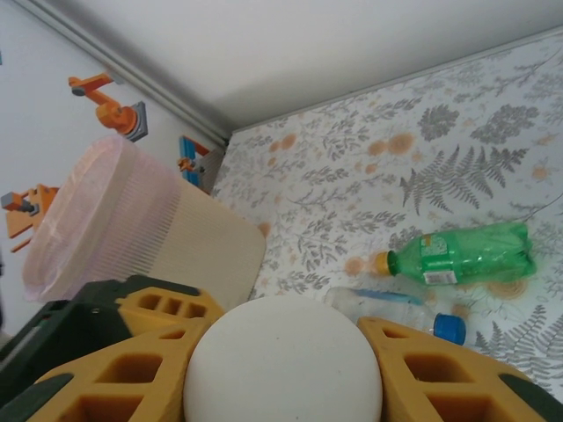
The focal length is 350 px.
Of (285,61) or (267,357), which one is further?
(285,61)

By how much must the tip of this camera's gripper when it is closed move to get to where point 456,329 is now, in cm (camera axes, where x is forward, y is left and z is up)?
(24.6, -17.1, -8.4)

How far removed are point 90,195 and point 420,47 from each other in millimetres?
625

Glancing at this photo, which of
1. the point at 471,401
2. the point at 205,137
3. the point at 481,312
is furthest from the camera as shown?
the point at 205,137

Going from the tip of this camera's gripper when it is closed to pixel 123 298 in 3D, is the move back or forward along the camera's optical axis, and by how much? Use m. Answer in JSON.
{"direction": "forward", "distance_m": 0.078}

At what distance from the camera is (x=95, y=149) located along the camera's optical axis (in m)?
0.56

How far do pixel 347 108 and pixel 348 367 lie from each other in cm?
63.7

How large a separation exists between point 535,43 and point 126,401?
0.60 metres

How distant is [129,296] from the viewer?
6.81 inches

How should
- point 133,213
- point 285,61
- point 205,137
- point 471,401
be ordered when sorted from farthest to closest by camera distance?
point 205,137 > point 285,61 > point 133,213 > point 471,401

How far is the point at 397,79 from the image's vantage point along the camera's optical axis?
0.60 metres

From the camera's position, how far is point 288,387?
0.203ft

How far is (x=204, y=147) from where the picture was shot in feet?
3.08

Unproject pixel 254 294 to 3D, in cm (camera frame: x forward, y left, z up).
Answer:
(60.8, 4.9, -14.9)

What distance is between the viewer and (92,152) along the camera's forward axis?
1.886 ft

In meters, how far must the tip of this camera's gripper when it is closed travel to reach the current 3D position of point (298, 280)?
0.47

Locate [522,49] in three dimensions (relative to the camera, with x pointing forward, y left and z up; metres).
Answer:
(0.465, -0.326, 0.218)

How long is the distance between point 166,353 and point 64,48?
2.771ft

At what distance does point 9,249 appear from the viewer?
63.1 centimetres

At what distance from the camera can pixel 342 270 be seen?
50.8cm

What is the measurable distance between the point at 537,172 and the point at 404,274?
189mm

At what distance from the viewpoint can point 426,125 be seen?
1.698 ft

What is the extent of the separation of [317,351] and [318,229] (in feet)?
1.67

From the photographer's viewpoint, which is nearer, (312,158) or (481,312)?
(481,312)

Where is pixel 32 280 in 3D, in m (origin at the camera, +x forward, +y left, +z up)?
(0.503, 0.367, -0.102)

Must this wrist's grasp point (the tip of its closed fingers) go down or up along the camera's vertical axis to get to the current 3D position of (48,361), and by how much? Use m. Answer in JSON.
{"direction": "down", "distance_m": 0.031}

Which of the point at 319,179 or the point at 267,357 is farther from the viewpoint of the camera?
the point at 319,179
